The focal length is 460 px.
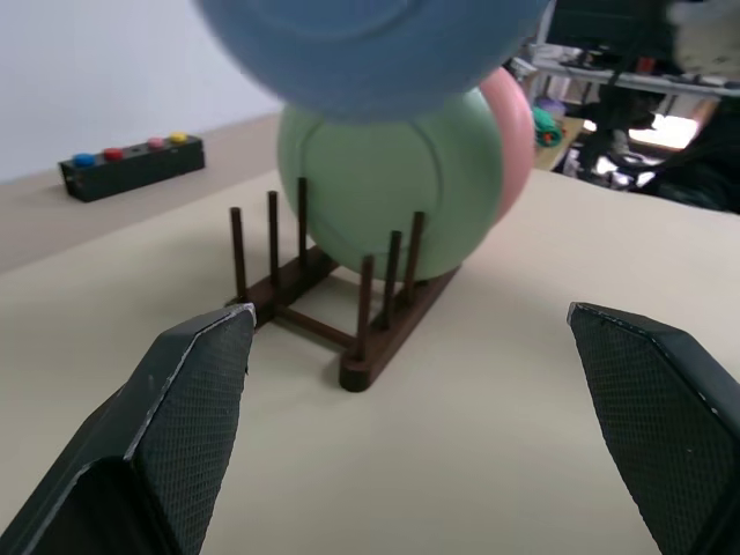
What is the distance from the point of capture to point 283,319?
34.3 cm

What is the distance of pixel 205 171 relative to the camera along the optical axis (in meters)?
0.60

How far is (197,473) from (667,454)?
0.07 metres

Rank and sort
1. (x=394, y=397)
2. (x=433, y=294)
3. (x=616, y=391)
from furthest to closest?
(x=433, y=294), (x=394, y=397), (x=616, y=391)

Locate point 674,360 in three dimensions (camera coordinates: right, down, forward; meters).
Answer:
(0.047, 0.012, 0.070)

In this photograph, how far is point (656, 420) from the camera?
72 millimetres

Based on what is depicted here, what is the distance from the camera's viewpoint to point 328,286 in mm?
386

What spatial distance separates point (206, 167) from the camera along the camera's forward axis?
0.61m

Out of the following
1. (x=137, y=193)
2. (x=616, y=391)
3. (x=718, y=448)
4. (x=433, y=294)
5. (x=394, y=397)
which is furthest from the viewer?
(x=137, y=193)

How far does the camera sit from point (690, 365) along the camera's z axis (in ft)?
0.22

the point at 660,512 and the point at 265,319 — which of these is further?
the point at 265,319

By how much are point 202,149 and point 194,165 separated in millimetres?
25

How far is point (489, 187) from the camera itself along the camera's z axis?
314 millimetres

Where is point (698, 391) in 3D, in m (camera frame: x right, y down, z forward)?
(0.047, 0.015, 0.064)

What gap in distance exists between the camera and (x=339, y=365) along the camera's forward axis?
0.949 feet

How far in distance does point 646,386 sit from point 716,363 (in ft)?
0.03

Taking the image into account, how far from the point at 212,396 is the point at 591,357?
75 mm

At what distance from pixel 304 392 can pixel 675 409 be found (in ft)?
0.77

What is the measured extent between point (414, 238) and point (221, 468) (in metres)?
0.26

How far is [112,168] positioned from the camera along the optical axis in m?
0.51

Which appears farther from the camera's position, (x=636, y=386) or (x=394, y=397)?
(x=394, y=397)

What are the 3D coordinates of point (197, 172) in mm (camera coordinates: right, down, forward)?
(-221, -144, 593)
